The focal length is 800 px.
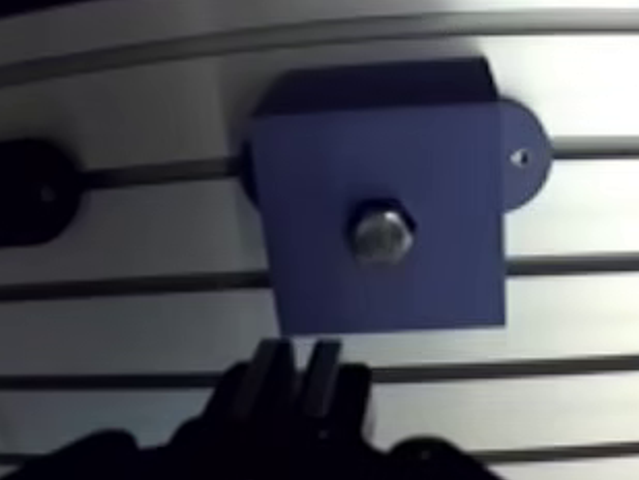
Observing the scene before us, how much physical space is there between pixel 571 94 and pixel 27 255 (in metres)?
0.24

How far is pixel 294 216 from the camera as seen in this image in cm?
24.2

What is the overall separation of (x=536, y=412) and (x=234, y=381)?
219 millimetres

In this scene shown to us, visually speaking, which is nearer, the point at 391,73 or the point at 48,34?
the point at 391,73

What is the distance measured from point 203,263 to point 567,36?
0.17 m

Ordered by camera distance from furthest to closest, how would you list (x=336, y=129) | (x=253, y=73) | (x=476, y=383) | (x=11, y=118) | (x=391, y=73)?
(x=476, y=383) → (x=11, y=118) → (x=253, y=73) → (x=391, y=73) → (x=336, y=129)

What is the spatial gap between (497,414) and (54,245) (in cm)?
21.3

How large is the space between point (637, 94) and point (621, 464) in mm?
181

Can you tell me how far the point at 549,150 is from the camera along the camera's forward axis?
0.28 m

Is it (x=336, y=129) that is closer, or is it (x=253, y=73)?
(x=336, y=129)

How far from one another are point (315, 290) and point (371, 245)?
0.087 ft

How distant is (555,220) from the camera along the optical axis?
304 mm

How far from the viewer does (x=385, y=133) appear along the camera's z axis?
22.8cm

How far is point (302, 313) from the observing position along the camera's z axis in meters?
0.26

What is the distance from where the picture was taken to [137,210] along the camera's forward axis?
0.33m

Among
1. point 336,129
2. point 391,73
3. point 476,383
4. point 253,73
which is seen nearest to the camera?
point 336,129

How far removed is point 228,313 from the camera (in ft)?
1.12

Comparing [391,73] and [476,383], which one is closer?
[391,73]

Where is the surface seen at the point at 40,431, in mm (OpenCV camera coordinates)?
(-148, 96, 386)

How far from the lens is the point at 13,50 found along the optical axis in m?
0.31

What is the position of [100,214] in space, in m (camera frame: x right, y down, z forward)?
(-0.095, -0.012, 0.332)

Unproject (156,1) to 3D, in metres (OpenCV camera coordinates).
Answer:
(-0.065, -0.091, 0.292)

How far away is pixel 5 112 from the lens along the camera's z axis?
319 mm
